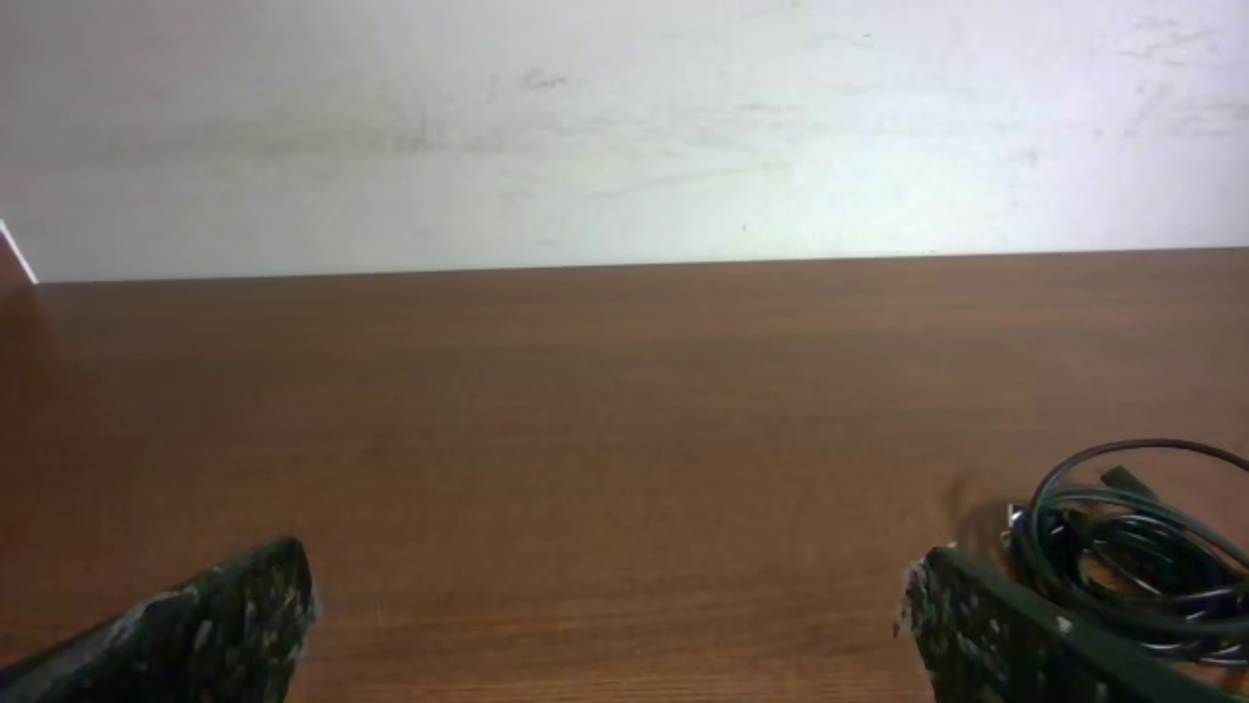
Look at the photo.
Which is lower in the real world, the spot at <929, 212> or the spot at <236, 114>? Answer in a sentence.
It's the spot at <929, 212>.

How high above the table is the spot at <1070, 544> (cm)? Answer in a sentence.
Its height is 1.5 cm.

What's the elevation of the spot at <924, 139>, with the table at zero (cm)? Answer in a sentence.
Its height is 11.5 cm.

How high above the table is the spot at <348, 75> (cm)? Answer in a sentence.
It's 17.9 cm up.

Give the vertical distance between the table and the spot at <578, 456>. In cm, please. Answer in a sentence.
It's 0.0 cm up.

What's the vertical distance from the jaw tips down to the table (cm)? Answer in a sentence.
I'd estimate 17.1 cm.

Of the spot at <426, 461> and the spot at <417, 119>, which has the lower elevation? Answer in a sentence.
It's the spot at <426, 461>.

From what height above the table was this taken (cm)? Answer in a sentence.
It's 24.9 cm up.

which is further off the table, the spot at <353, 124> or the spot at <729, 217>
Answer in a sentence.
The spot at <353, 124> is higher.

